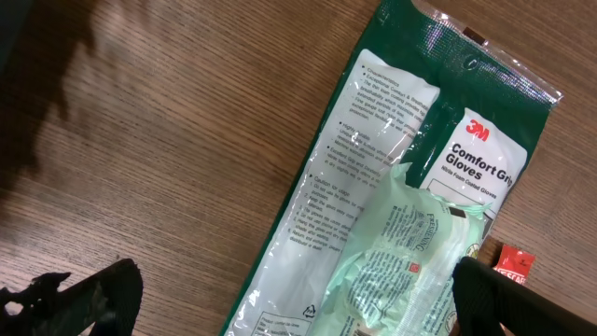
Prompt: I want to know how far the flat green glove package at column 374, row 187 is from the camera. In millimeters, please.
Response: Approximately 184 mm

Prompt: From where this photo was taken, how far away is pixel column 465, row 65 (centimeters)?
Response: Approximately 18.6 cm

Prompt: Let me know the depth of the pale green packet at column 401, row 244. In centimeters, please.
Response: Approximately 15.1 cm

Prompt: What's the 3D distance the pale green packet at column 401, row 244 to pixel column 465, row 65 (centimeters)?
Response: Approximately 11.9 cm

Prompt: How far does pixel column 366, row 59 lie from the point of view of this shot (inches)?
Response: Approximately 6.9 in

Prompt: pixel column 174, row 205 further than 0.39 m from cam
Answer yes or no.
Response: No

